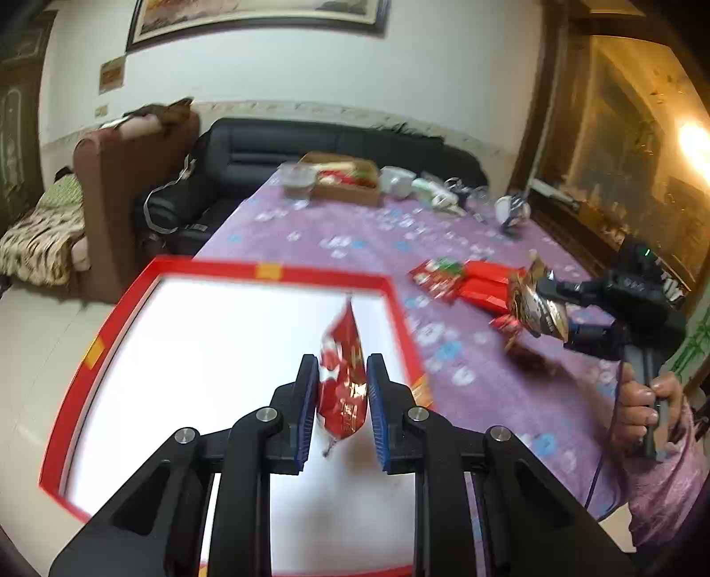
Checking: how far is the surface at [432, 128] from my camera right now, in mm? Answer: Close to 1583 millimetres.
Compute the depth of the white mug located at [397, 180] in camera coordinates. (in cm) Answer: Close to 60.5 centimetres.
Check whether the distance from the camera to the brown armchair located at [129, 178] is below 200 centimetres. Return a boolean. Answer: True
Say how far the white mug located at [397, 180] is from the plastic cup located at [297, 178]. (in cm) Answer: Around 25.8 centimetres, point to point.
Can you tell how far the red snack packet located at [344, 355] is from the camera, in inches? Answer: Estimated at 4.3 inches.
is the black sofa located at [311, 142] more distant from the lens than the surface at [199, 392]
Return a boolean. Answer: True
